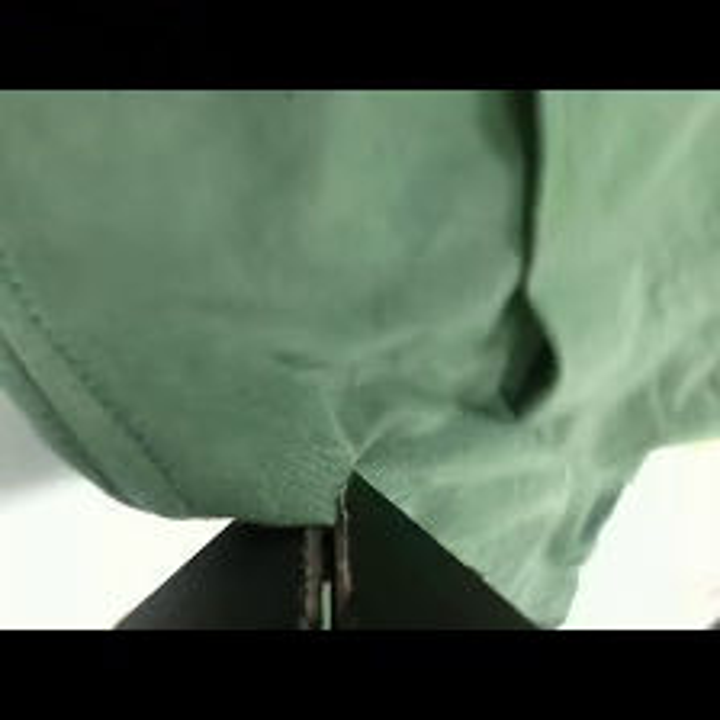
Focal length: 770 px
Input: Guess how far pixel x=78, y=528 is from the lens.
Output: 15.2 cm.
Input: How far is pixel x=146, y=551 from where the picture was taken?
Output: 16.7 cm.
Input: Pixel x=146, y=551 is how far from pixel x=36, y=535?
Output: 2.7 cm.
